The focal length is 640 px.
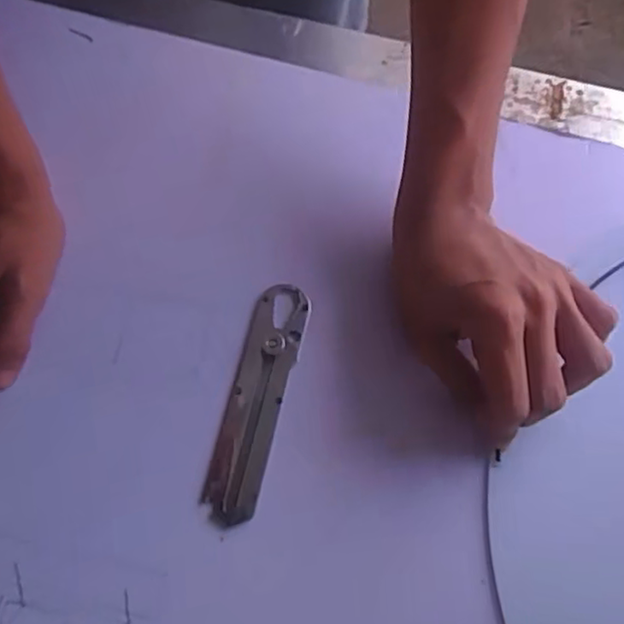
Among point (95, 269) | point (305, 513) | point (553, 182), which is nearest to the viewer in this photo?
point (305, 513)

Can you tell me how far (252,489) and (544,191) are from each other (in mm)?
324

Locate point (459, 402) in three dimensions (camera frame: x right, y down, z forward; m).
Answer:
(0.077, 0.048, 0.336)

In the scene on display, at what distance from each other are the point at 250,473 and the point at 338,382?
6.9 centimetres

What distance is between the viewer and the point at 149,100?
0.41 m

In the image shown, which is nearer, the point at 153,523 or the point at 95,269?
the point at 153,523

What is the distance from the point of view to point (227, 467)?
1.052 ft

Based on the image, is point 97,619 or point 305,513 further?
point 305,513

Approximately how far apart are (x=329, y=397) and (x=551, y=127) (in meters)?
0.23

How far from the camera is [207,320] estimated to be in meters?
0.35

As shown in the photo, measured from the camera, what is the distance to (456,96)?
32.1 cm

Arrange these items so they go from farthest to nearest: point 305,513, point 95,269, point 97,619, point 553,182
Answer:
point 553,182
point 95,269
point 305,513
point 97,619

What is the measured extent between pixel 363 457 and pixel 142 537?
122mm

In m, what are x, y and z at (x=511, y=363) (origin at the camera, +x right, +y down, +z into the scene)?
(0.091, 0.024, 0.292)

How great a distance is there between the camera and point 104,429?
1.070 feet

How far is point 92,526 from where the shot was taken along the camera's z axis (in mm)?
308

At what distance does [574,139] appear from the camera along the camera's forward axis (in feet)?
1.40

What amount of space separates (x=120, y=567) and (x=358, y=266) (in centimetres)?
20.3

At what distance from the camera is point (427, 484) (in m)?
0.33

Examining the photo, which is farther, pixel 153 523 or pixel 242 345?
pixel 242 345

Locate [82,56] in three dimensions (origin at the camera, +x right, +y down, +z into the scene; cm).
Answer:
(-14.7, -16.2, 41.7)

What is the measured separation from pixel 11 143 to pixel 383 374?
22.5 cm

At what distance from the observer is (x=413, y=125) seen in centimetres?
34.4
